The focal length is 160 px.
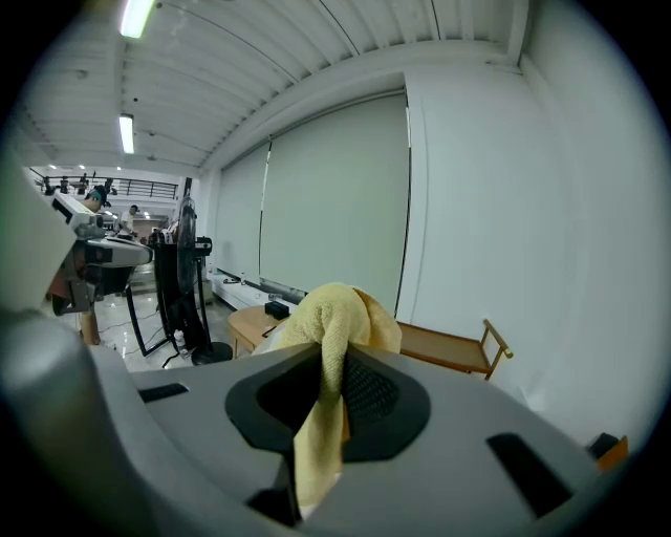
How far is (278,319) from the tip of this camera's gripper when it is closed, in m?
1.314

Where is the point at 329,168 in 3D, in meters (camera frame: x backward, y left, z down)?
(-1.357, 0.063, -0.906)

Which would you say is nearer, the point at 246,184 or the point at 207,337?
the point at 207,337

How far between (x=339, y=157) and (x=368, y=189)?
461 millimetres

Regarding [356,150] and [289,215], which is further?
[289,215]

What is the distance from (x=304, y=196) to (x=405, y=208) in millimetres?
995

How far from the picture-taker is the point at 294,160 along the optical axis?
62.56 inches

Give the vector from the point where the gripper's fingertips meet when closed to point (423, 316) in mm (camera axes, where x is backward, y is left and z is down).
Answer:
(-764, -536, 264)

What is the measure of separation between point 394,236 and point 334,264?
1.842ft

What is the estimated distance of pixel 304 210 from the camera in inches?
60.65

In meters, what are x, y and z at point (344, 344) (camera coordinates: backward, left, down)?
(-0.092, -0.005, 0.050)

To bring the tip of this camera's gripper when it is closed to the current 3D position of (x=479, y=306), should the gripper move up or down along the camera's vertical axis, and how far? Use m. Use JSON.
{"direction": "down", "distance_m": 0.186}

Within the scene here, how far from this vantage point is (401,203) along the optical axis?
1.070m

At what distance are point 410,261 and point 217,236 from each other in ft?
11.545

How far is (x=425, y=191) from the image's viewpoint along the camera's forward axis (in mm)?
817

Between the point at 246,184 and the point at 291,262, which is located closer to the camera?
the point at 291,262

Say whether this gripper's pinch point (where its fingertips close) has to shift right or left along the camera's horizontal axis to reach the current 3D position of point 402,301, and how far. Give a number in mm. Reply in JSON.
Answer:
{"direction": "right", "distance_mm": 417}

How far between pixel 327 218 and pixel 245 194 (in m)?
1.665

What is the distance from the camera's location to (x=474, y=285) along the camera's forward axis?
71.0 centimetres

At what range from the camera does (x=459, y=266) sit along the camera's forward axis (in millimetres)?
752

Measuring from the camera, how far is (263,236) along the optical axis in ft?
6.299

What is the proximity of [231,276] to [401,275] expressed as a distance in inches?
110.80

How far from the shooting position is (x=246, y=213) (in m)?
2.136

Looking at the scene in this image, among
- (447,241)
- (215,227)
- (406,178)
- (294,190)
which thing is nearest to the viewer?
(447,241)

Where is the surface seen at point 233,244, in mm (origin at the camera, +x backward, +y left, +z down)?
(-2402, 1753, -331)

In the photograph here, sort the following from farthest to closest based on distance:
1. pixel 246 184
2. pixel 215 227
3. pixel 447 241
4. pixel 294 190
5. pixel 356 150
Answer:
pixel 215 227 → pixel 246 184 → pixel 294 190 → pixel 356 150 → pixel 447 241

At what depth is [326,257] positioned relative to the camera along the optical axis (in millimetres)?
1430
